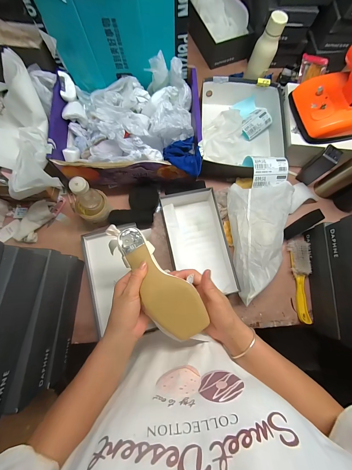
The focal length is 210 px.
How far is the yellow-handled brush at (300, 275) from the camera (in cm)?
61.4
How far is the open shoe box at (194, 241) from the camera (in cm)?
60.8
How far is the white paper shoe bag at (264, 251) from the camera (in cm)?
59.8
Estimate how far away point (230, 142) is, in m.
0.648
